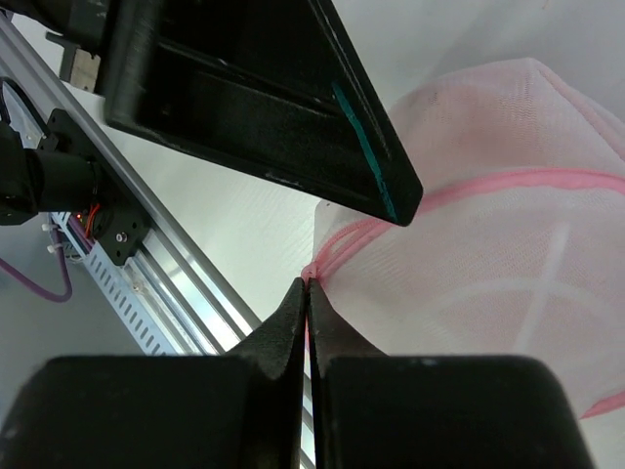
Let me know the depth of the spot at (87, 249). In millimetres, please. Roughly is fine. Leave out the unit.
434
Tell me the distance from the viewpoint to the spot at (301, 170). In millimetres, please. Roughly is fine. Leave out the unit.
112
Please compare the spot at (106, 153) and the spot at (551, 100) and say which is nearer to the camera.
spot at (551, 100)
What is the true 3D distance from the spot at (479, 252) to the spot at (106, 153) (millimetres)? Roughly is fine. Leave out the unit.
379
checking depth order, the spot at (29, 125) or the spot at (468, 223) nearer the camera?
spot at (468, 223)
Please determine how far apart the spot at (29, 125) and the spot at (551, 100) are. In millimetres, please. Roughly is fine. Leave out the unit.
556
What depth would a depth sensor at the camera report for the spot at (479, 252) (millimetres)? Roughly is fine. Leave out the unit.
232
The spot at (87, 249) is how far from the spot at (301, 170) (millimetres)? Roughly is fine. Leave out the unit.
411
